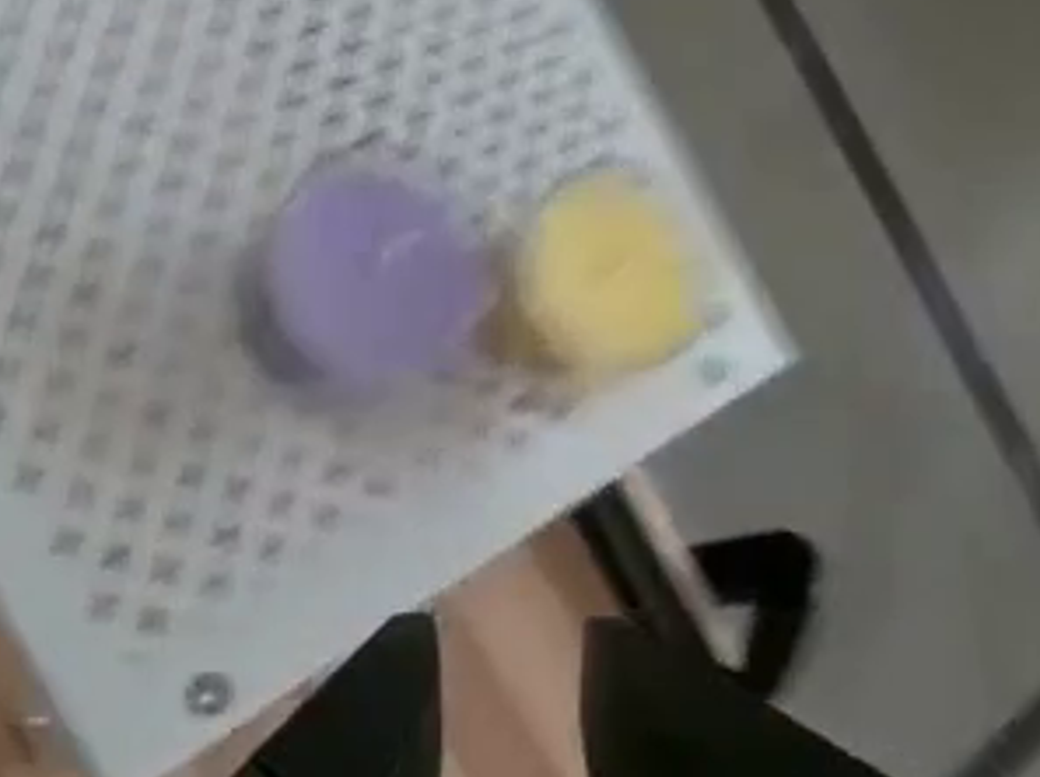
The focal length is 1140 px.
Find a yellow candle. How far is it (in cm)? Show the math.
Position in the image: (604, 274)
Opposite edges: (563, 191), (627, 372)
Size in pixels = sqrt((627 - 563)^2 + (372 - 191)^2) = 192 px
Physical size: about 4.7 cm
Depth = focal length * physical size / size in pixels = 1140 * 4.7 / 192 = 27.9 cm
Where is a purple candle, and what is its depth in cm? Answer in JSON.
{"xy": [372, 274], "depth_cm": 25.4}
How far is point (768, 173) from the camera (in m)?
1.869
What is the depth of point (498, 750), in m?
0.456
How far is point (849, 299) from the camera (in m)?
1.887
